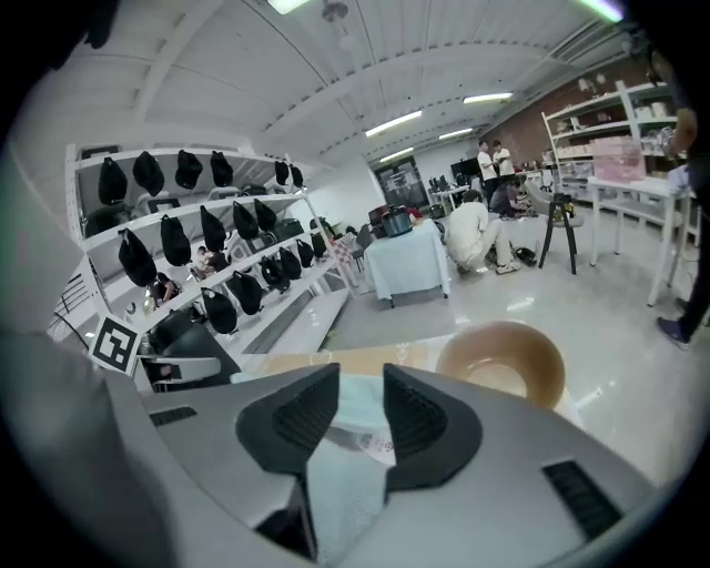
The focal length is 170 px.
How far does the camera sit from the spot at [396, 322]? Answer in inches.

About 57.9 in from the camera.

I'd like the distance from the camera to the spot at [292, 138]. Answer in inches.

About 96.0 in.

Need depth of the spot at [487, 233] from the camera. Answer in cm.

Its depth is about 127.9 cm.

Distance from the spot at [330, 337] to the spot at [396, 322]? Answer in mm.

Just about 699 mm.

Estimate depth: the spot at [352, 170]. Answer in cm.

Approximately 457.7 cm.

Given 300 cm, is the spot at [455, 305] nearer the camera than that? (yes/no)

yes

